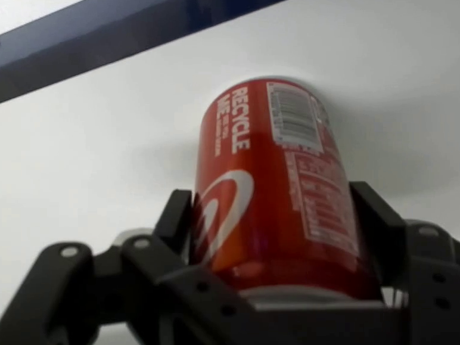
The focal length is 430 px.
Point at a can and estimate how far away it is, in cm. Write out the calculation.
Location: (275, 189)
Edge pixels: (195, 191), (349, 188)
Apparent span = √((349 - 195)² + (191 - 188)²) = 154 px
Real span ≈ 5.2 cm
Distance = focal length × real span / apparent span = 430 × 5.2 / 154 = 14.5 cm
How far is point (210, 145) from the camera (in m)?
0.164
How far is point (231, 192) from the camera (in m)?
0.138
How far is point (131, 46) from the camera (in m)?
0.173
